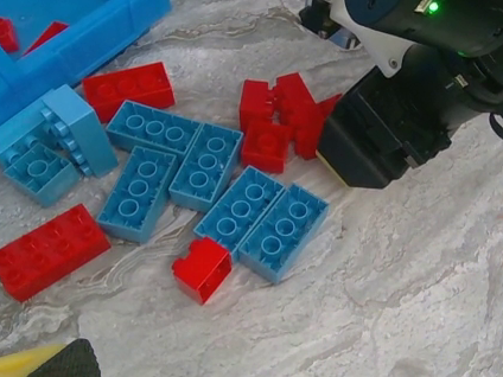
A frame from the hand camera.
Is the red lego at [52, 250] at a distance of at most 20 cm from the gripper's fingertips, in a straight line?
No.
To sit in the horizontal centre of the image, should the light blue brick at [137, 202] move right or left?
Right.
